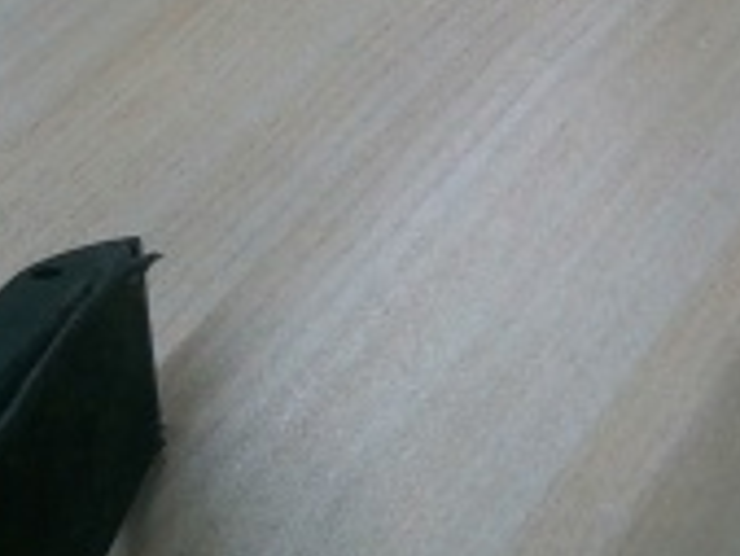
<question>Quick one: the spot at pixel [133, 330] or the spot at pixel [426, 313], which is farther out from the camera?</question>
<answer>the spot at pixel [426, 313]</answer>
<question>30 centimeters — is the spot at pixel [532, 50] closer than that to the camera? True or false?</question>
<answer>true</answer>
<question>is the spot at pixel [729, 199] behind the spot at pixel [50, 418] depth-wise
True or false?</question>
<answer>true</answer>
<question>Give me the range from the camera to the spot at pixel [41, 264].</question>
<answer>8.4 centimeters</answer>
